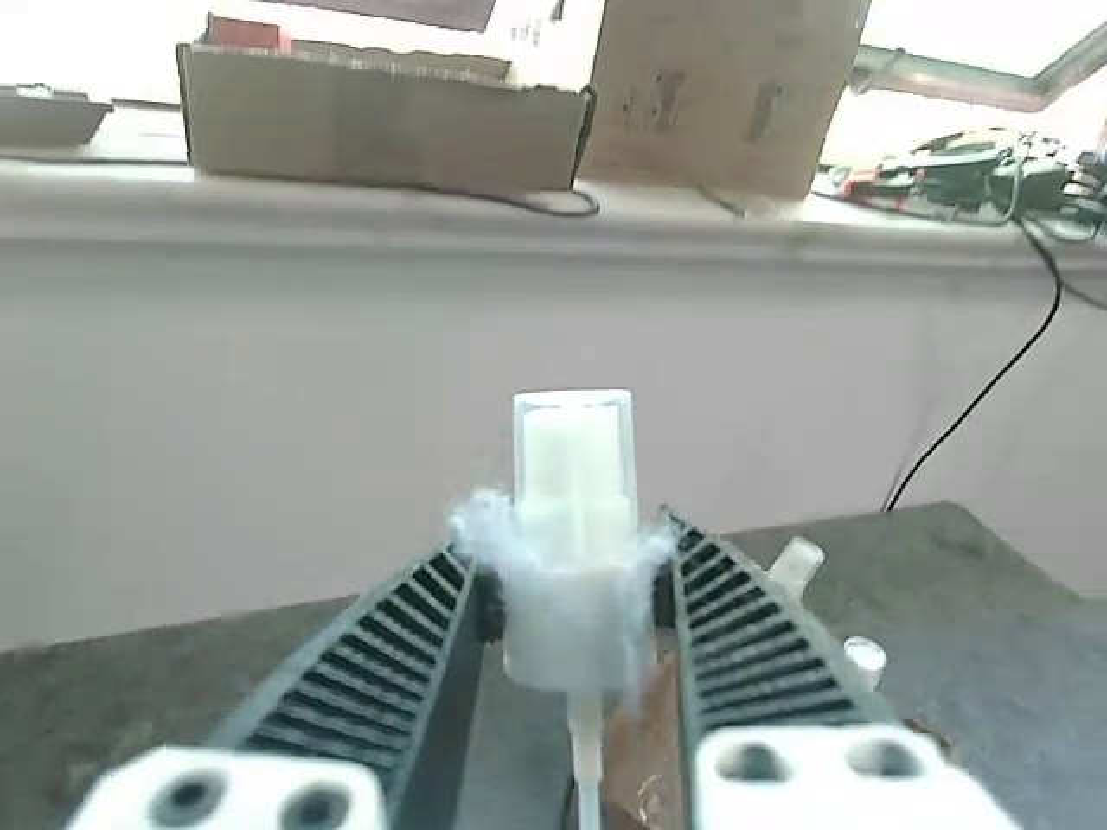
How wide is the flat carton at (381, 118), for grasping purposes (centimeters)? 5.0 centimeters or so.
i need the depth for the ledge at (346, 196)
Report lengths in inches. It's 14.2 inches away.
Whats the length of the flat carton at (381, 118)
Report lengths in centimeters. around 17.7 centimeters
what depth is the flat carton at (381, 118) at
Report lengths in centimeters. Maybe 34.7 centimeters.
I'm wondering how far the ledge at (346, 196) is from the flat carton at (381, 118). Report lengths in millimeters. Around 38 millimeters, point to point.
